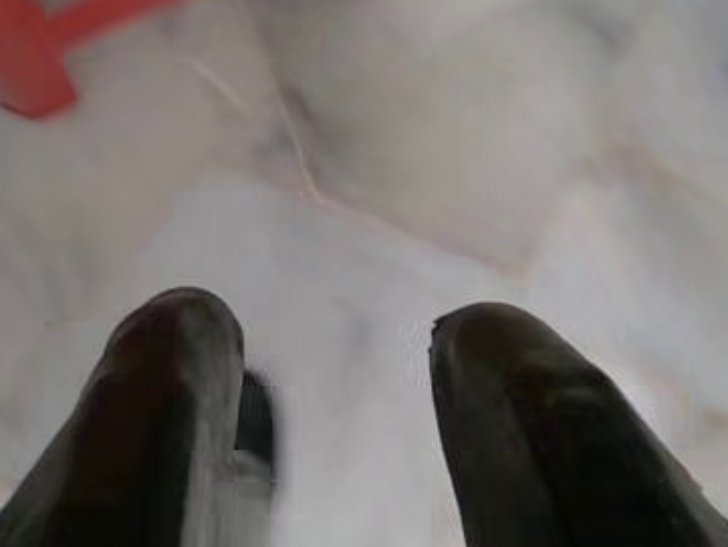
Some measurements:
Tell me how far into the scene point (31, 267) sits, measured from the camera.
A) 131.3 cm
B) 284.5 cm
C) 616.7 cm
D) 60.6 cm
D
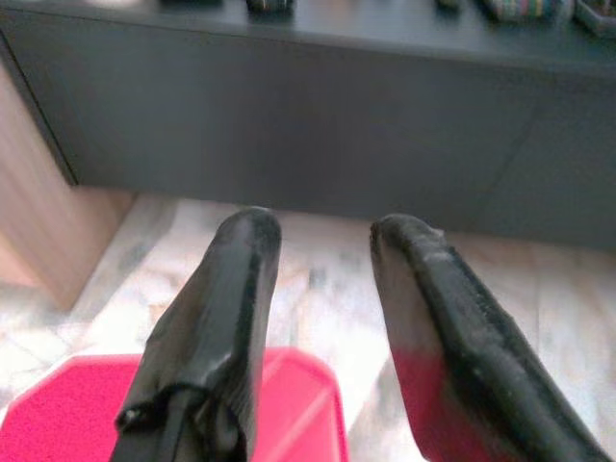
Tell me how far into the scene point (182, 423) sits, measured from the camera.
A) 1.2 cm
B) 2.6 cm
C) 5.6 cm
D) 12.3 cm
C
